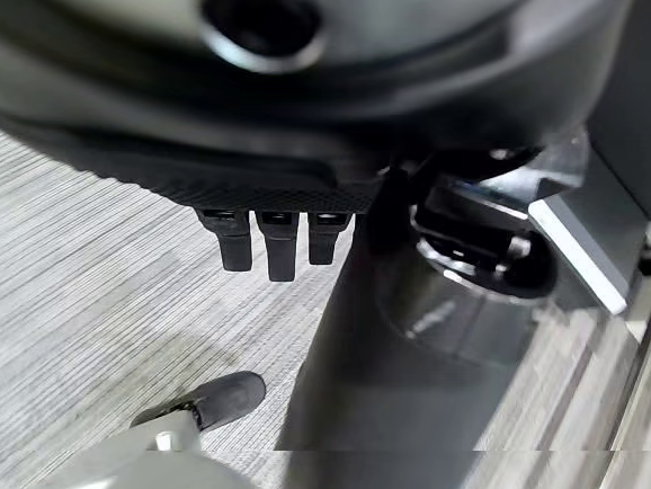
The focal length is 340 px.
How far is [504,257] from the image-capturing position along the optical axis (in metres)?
0.076

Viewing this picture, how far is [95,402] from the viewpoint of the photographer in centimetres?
52.2

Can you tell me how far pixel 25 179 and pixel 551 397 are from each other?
1.154 meters

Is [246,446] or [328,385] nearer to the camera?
[328,385]

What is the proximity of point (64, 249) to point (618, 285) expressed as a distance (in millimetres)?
1113

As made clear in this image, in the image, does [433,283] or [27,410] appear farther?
[27,410]

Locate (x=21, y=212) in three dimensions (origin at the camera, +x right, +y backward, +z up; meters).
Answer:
(-0.475, -0.545, 0.050)

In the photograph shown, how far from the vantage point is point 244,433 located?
57.9cm

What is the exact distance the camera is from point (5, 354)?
0.500 m

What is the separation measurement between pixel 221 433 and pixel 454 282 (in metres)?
0.617

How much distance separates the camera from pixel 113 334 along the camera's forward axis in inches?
21.57

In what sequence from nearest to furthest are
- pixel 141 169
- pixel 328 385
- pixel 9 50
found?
pixel 9 50 < pixel 141 169 < pixel 328 385

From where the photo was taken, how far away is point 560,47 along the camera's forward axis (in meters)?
0.050

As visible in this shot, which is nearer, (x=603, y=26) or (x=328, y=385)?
(x=603, y=26)

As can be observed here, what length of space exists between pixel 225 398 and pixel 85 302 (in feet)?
0.890

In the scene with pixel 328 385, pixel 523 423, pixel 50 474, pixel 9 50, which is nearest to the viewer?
pixel 9 50

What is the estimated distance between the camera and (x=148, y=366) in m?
0.554

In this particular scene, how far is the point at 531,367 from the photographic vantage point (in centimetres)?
80.2

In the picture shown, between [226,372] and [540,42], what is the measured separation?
24.73 inches

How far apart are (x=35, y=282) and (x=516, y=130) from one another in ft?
2.217

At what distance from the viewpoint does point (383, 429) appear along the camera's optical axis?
8.6 cm

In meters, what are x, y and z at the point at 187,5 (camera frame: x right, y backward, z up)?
(-0.018, -0.045, 0.030)

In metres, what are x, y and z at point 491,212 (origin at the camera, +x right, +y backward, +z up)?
(0.037, -0.074, 0.007)
